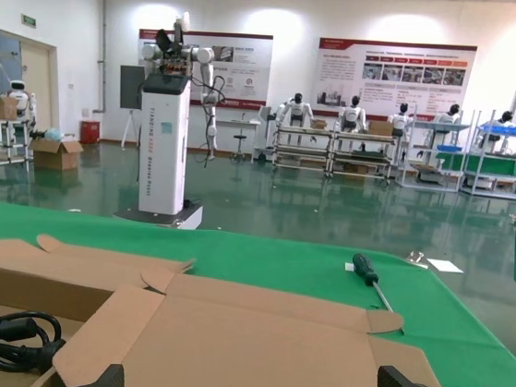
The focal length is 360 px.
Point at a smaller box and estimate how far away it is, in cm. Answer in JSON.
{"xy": [378, 128], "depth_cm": 603.5}
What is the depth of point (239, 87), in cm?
657.7
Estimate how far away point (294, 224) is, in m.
3.593
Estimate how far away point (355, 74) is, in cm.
614.1
